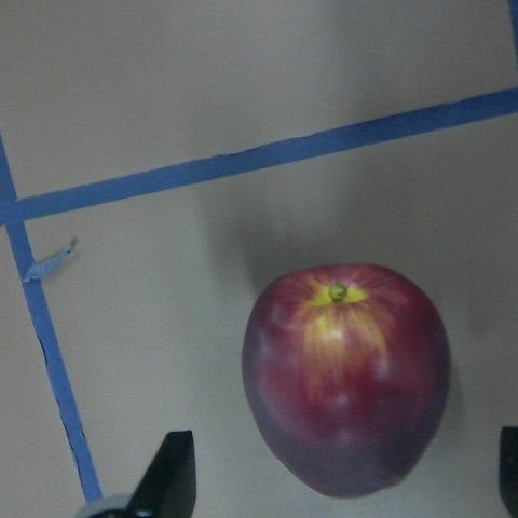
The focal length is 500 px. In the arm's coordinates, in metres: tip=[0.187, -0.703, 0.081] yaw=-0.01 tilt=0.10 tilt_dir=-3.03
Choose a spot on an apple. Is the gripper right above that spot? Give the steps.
Apple: pixel (346, 348)
Going straight down, the gripper lands at: (344, 423)
Gap right in the image ≈ 0.001 m
Gap up in the image ≈ 0.025 m
Image right, in the arm's axes = (cos(yaw), sin(yaw)) = (cos(-0.01), sin(-0.01)) = (1.000, -0.010)
Image up, in the arm's axes = (-sin(yaw), cos(yaw)) = (0.010, 1.000)
Move = gap right × image right + gap up × image up = 0.001 × (1.000, -0.010) + 0.025 × (0.010, 1.000) = (0.001, 0.025) m
Target = tip + move = (0.187, -0.703) + (0.001, 0.025) = (0.188, -0.678) m
Length of the move = √(0.001² + 0.025²) = 0.025 m
Lined up (within 0.02 m)? 0.025 ≥ 0.02, so no
